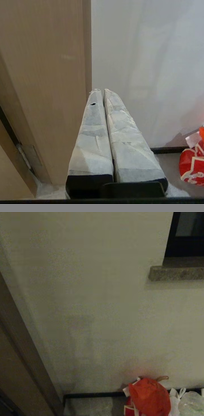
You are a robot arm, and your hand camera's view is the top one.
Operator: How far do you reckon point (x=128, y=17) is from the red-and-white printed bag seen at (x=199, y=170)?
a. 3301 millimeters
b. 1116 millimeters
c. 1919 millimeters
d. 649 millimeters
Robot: d. 649 millimeters
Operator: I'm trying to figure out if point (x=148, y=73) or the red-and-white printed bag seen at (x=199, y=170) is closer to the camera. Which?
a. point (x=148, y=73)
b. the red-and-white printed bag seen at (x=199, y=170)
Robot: a. point (x=148, y=73)
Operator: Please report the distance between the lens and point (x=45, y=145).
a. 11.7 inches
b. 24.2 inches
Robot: b. 24.2 inches
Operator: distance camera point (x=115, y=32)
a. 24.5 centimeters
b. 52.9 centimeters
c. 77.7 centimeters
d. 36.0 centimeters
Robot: b. 52.9 centimeters
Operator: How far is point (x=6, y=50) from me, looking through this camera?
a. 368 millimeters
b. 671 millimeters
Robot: a. 368 millimeters
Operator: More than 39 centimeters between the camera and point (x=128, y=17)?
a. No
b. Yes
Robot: b. Yes
